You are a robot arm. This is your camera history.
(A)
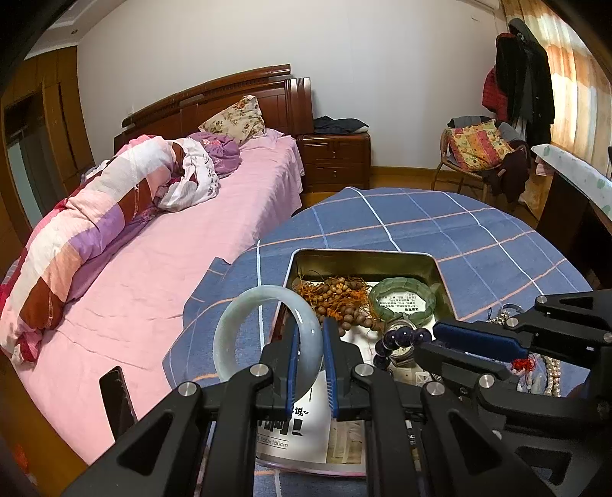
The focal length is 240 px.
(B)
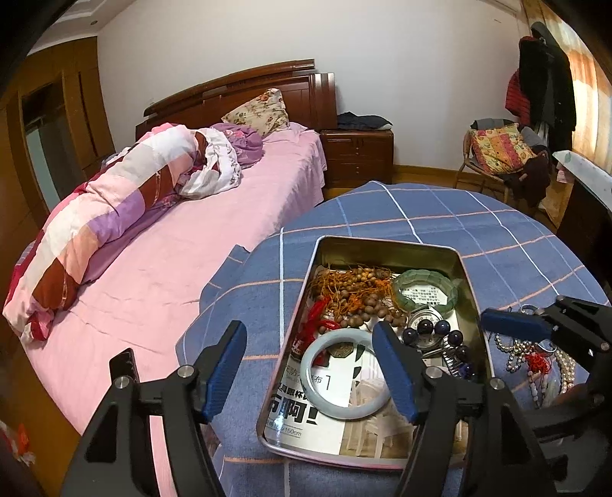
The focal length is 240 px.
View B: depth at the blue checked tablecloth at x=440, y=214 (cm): 32.7
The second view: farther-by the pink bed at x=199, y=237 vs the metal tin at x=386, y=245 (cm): 38.6
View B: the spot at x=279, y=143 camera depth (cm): 136.1
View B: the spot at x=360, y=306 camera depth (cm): 19.8
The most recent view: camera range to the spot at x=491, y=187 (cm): 119.1
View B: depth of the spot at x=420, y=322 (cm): 17.2
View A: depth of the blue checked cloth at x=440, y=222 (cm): 33.5
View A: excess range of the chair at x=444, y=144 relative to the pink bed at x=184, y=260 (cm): 65.6
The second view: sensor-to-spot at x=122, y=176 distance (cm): 59.0
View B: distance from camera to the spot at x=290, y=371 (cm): 16.5
